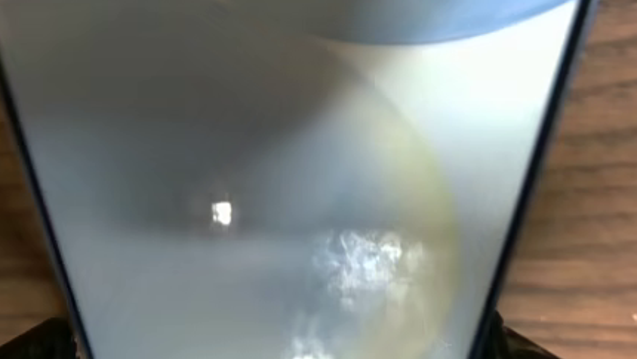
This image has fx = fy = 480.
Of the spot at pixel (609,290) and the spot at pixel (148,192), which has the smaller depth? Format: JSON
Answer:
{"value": "spot at pixel (148,192)"}
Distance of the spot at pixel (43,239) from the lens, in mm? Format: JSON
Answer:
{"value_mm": 85}
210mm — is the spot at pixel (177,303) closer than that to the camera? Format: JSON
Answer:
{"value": true}
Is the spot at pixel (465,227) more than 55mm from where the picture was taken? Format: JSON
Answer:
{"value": true}
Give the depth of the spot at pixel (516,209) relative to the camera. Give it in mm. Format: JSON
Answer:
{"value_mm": 85}
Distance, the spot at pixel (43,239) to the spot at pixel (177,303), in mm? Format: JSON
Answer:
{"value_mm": 28}
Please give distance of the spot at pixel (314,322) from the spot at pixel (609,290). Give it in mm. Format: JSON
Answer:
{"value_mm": 59}
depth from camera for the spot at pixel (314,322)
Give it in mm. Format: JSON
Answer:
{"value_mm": 89}
